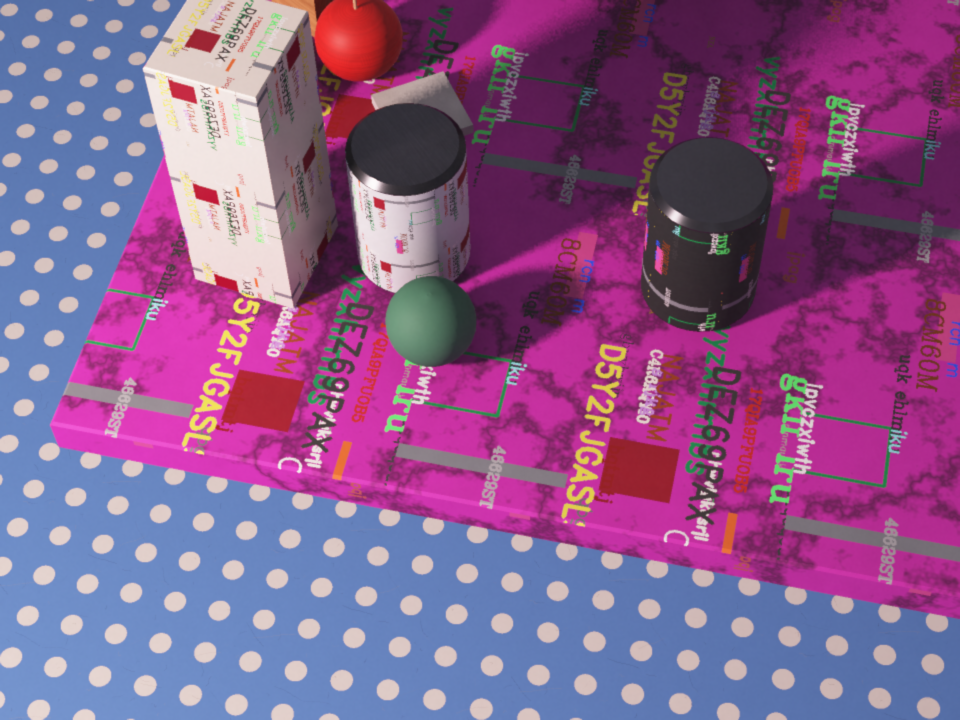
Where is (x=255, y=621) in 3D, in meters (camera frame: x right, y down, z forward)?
(-0.246, 0.287, 2.004)

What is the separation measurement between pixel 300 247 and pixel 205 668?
927 mm

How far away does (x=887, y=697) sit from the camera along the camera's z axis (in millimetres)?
1939

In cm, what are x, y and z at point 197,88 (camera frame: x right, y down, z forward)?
(-15.9, -15.3, 102.9)

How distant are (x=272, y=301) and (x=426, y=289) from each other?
0.397 ft

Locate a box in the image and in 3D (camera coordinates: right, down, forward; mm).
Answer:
[245,144], at (-135, -124, 1055)

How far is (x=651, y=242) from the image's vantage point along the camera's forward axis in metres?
1.12

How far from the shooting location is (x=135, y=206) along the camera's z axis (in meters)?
2.34

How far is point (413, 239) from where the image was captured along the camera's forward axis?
3.718 ft

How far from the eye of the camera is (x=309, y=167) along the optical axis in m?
1.13

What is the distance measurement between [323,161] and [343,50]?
130 mm

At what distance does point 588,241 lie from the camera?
47.58 inches

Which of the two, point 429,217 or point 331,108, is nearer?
point 429,217

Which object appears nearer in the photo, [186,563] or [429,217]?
[429,217]

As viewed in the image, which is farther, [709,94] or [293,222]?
[709,94]

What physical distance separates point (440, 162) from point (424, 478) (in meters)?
0.19

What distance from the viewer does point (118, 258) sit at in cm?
228.9

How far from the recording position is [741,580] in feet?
6.63

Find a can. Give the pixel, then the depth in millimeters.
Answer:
[409,194], 1097 millimeters
